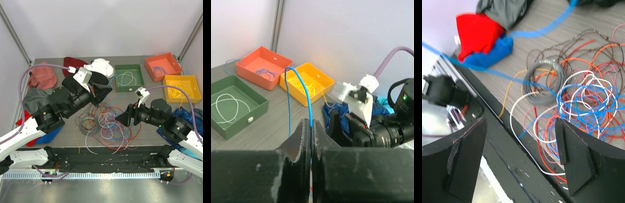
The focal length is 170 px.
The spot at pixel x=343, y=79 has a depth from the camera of 799 millimetres.
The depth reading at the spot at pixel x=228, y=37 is 703 millimetres.
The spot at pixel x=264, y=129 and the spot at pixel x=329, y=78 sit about 400 millimetres from each other.
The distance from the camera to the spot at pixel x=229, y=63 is 781 millimetres.
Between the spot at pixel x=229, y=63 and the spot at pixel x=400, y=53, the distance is 739 millimetres.
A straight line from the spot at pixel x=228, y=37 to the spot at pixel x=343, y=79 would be 540 millimetres long.
